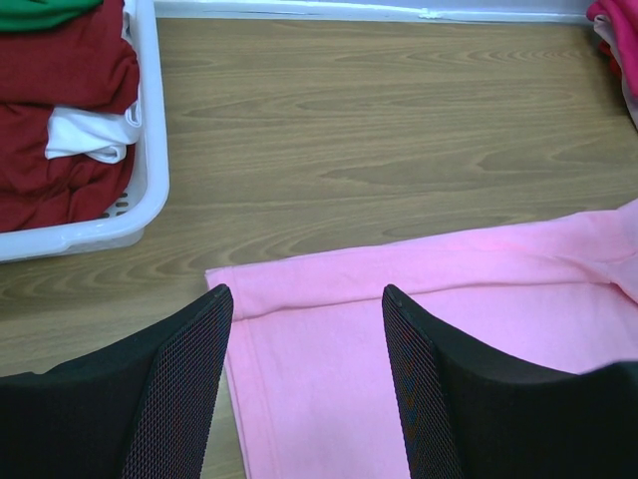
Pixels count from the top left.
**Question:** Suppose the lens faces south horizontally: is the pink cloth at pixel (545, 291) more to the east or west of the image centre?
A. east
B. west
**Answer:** B.

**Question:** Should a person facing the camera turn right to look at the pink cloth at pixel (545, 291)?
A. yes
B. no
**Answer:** B.

